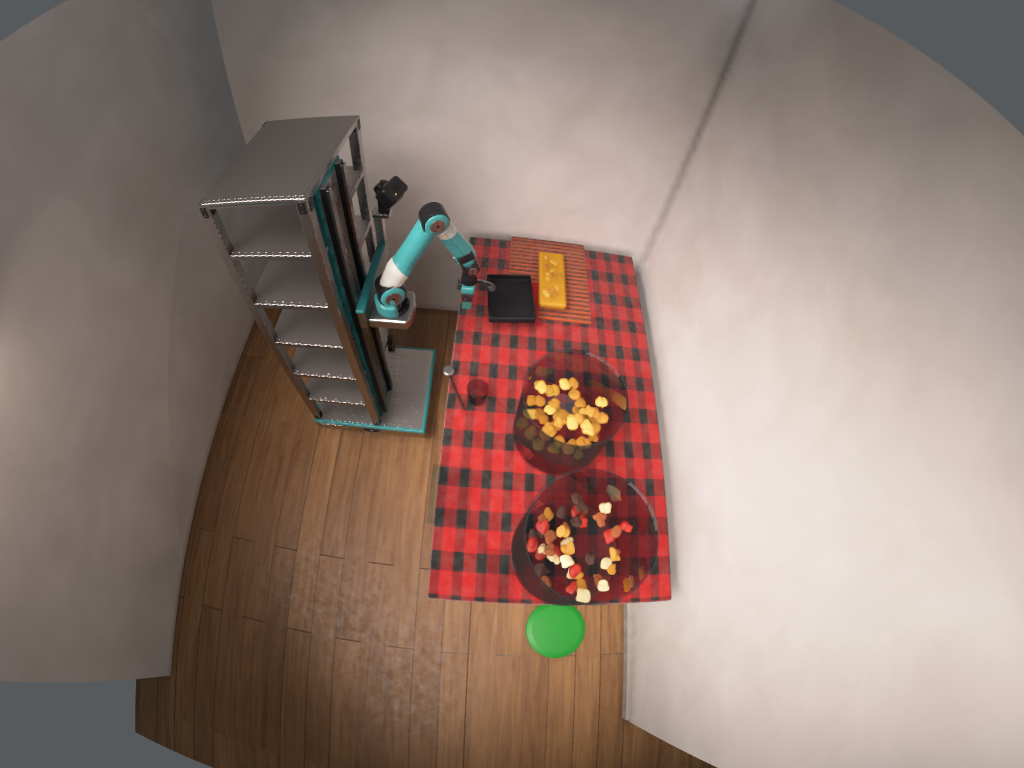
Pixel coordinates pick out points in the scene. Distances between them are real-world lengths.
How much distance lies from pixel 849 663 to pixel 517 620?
5.533 ft

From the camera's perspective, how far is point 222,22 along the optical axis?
45.24 inches

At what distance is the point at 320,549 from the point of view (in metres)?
2.109

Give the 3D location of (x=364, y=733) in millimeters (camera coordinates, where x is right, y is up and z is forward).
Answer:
(-753, -1783, 1646)

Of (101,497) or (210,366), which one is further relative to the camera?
(210,366)

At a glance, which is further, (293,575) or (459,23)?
(293,575)

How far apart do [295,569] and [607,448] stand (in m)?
1.755

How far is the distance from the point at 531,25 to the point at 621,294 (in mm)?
1419

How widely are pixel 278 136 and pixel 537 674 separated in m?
2.646

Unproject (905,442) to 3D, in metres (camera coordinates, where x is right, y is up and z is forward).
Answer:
(0.850, -0.126, 0.671)

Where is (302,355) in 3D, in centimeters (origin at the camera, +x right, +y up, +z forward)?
(-100.9, 13.7, 194.3)

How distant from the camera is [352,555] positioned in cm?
212.1

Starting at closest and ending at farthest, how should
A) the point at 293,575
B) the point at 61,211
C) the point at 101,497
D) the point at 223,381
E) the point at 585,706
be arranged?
1. the point at 61,211
2. the point at 101,497
3. the point at 585,706
4. the point at 293,575
5. the point at 223,381

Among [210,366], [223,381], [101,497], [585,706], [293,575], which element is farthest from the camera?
[223,381]

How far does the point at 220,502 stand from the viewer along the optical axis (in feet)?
7.000

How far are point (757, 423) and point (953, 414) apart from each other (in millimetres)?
737

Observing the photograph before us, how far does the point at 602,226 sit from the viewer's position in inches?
89.75

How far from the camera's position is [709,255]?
166.3cm

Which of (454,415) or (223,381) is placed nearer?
(454,415)

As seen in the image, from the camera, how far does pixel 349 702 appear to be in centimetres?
172.2

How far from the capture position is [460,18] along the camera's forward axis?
4.294ft

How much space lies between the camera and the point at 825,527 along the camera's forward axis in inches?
35.04

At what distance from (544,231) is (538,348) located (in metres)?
0.757
